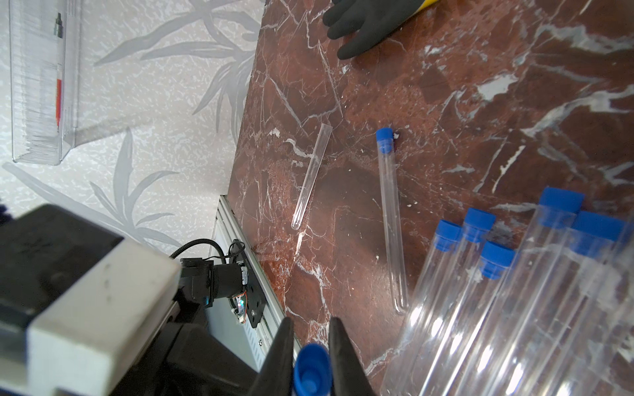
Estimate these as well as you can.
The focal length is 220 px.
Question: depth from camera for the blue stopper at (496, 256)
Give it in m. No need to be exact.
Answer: 0.14 m

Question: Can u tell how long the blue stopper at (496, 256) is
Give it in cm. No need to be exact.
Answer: 2 cm

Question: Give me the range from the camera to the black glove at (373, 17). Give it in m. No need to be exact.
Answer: 0.22 m

